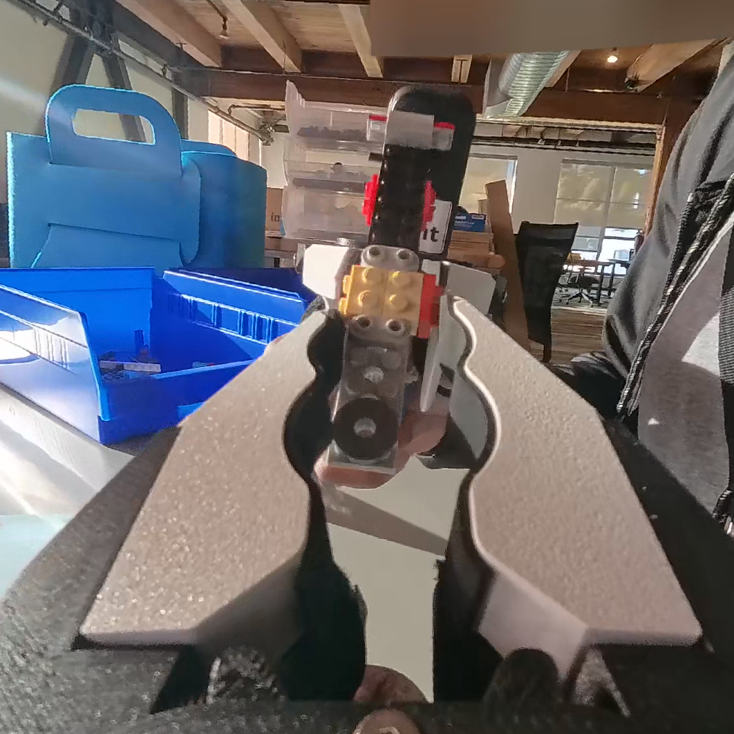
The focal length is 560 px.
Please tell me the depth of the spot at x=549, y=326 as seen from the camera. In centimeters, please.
253.9 centimeters
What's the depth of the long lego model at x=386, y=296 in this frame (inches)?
5.9 inches
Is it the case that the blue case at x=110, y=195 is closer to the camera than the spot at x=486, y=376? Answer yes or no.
no
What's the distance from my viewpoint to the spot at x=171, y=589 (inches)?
2.7 inches
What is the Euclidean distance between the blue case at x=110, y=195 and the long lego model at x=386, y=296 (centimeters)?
76.7 centimeters
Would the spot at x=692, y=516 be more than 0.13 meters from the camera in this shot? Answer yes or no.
no
